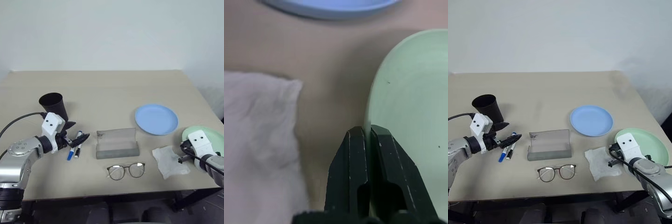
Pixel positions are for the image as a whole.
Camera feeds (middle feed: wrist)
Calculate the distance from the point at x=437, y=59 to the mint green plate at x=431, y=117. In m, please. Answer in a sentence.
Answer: The segment joining the point at x=437, y=59 and the mint green plate at x=431, y=117 has a length of 0.052 metres.
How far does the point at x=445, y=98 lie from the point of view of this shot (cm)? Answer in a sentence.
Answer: The z-distance from the camera to the point at x=445, y=98 is 14.0 centimetres.
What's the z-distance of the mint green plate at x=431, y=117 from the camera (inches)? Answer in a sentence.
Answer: The mint green plate at x=431, y=117 has a depth from the camera of 5.1 inches.
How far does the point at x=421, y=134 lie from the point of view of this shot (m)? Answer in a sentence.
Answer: Along the camera's viewing axis, the point at x=421, y=134 is 0.123 metres out.
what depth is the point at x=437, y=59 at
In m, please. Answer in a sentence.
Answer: In this image, the depth of the point at x=437, y=59 is roughly 0.147 metres.
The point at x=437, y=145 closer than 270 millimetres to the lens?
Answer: Yes
